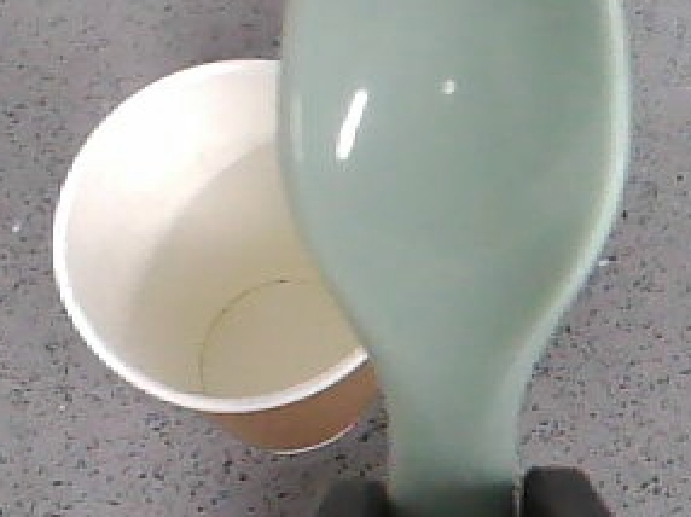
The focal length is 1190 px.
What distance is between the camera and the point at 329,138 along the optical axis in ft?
0.48

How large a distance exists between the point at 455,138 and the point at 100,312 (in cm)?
17.0

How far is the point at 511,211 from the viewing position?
143 mm

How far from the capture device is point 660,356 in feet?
1.31

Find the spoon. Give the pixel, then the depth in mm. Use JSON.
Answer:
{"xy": [457, 138], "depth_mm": 147}

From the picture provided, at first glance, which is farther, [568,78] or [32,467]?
[32,467]

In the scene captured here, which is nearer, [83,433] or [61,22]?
[83,433]

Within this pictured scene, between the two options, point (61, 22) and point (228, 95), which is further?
point (61, 22)

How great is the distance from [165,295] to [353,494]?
0.26 meters

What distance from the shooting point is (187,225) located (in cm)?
35.5

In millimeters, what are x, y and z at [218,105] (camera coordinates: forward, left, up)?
(313, 33, 40)

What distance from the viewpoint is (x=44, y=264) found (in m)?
0.42

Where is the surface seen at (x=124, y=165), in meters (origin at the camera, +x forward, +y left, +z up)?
(0.309, 0.056, 0.024)

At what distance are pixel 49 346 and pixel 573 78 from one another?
0.990 feet

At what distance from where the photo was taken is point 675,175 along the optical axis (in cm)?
42.3

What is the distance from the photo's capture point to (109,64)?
45.0cm

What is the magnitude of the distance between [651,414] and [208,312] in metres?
0.15

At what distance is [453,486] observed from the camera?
0.386 feet
